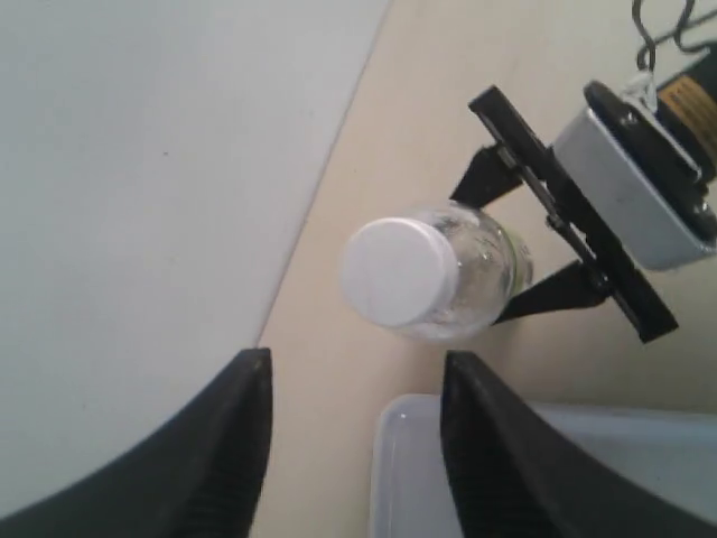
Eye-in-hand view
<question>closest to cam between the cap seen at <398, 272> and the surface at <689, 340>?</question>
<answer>The cap seen at <398, 272></answer>
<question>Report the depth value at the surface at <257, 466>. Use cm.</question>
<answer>10.6 centimetres</answer>
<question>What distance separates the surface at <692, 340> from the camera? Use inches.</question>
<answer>13.5 inches</answer>
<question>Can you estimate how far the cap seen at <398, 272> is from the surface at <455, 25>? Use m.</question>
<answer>0.375 metres</answer>
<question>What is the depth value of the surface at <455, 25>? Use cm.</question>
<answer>49.3 centimetres</answer>
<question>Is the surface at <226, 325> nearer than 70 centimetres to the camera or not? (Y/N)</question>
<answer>Y</answer>
